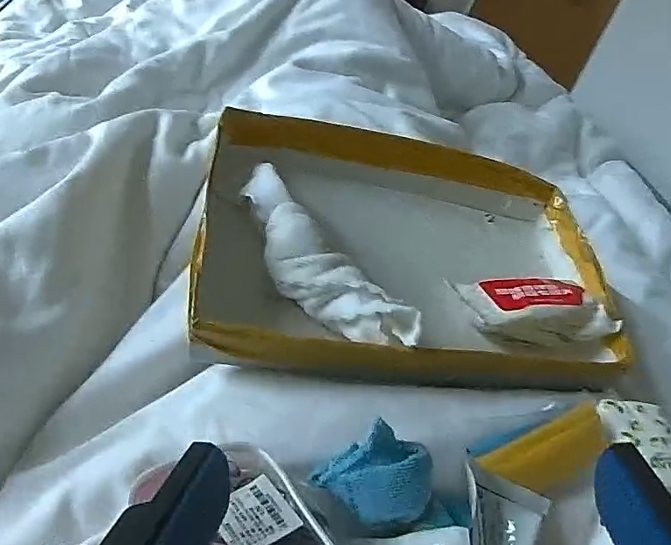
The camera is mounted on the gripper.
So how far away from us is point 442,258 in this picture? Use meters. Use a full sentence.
Along the camera's viewing axis, point 442,258 is 0.391 m out.
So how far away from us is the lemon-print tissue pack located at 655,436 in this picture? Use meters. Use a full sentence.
Along the camera's viewing axis, the lemon-print tissue pack located at 655,436 is 0.268 m out.
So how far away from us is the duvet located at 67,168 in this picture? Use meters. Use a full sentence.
Along the camera's viewing axis, the duvet located at 67,168 is 0.344 m out.
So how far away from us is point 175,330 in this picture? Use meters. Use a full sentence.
Along the camera's viewing axis, point 175,330 is 0.306 m out.
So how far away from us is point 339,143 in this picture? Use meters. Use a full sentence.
Along the camera's viewing axis, point 339,143 is 0.400 m out.
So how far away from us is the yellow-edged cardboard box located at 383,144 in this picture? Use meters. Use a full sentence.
Along the camera's viewing axis, the yellow-edged cardboard box located at 383,144 is 0.405 m out.
